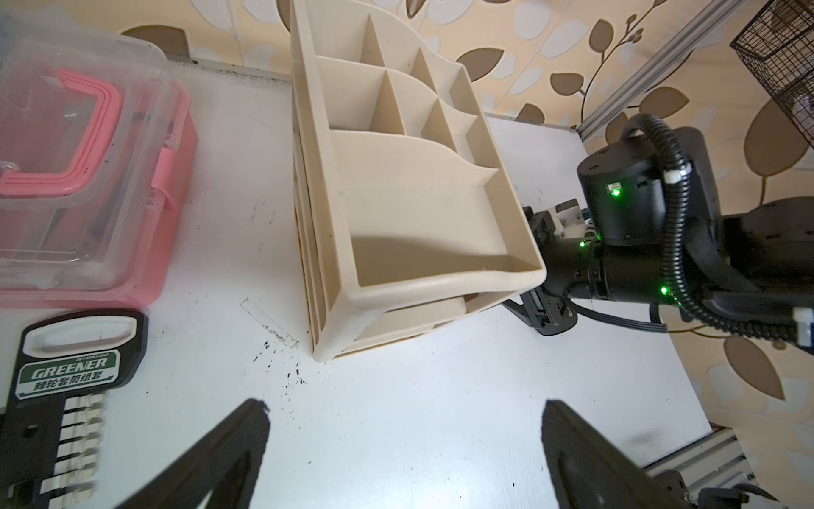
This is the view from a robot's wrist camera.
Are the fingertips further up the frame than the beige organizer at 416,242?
No.
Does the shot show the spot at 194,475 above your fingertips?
No.
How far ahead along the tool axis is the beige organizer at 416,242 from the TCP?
Around 0.12 metres forward.
